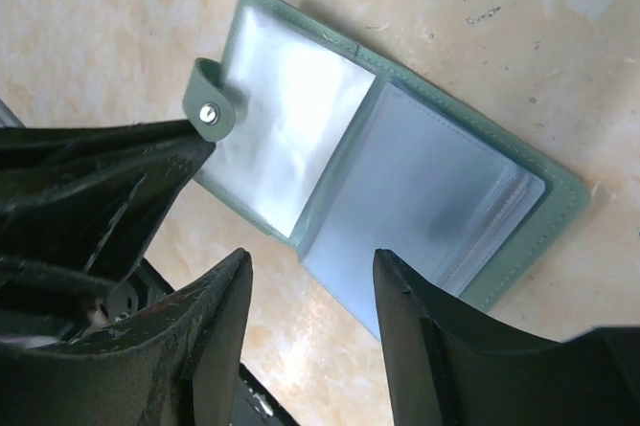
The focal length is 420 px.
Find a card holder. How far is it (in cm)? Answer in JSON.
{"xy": [326, 104], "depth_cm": 17.0}
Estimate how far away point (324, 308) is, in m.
0.212
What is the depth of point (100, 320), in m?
0.176
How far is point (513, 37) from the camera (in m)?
0.138
